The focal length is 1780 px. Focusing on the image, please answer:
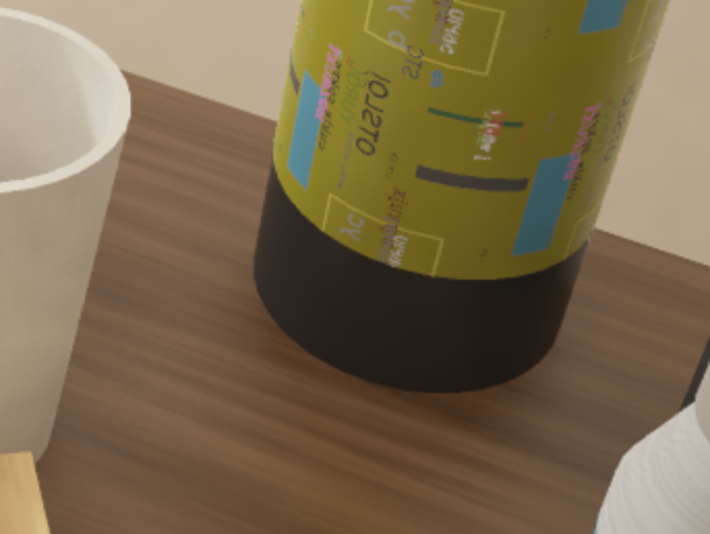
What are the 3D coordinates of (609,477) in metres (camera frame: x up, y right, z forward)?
(-0.053, 0.064, 0.463)

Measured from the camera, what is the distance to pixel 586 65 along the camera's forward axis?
0.415m

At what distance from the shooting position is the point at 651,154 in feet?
2.867

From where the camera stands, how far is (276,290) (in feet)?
1.578

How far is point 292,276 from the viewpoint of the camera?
0.471 m

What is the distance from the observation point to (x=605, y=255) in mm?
534

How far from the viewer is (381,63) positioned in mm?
418

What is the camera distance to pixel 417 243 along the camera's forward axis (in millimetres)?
443

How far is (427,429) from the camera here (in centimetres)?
46.4

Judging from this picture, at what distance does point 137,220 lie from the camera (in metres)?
0.509
